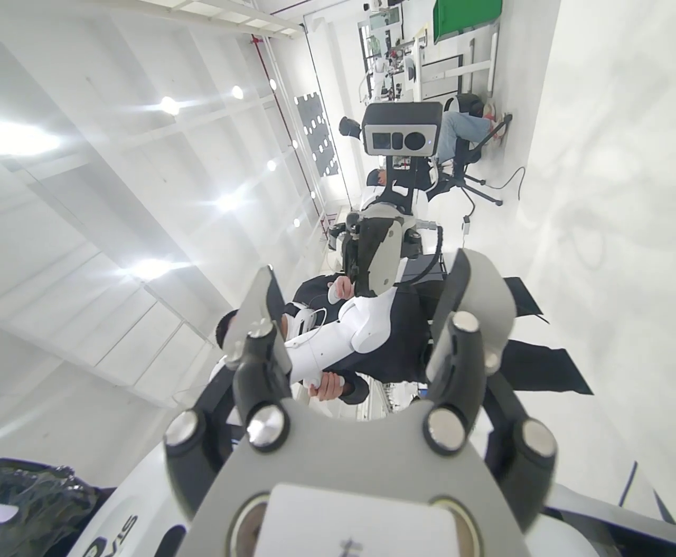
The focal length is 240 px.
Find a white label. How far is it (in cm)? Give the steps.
Position in the image: (306, 521)
Opposite edges: (264, 520), (454, 520)
Apparent size = 454 - 264 = 190 px
Actual size: about 3.6 cm
Distance = focal length * actual size / apparent size = 240 * 3.6 / 190 = 4.5 cm
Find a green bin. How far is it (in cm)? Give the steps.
Position in the image: (454, 18)
Opposite edges: (433, 21), (491, 21)
Apparent size = 491 - 433 = 58 px
Actual size: about 44.5 cm
Distance = focal length * actual size / apparent size = 240 * 44.5 / 58 = 184.1 cm
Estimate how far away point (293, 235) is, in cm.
581.4
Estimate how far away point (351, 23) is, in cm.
482.6
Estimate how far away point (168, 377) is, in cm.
341.6
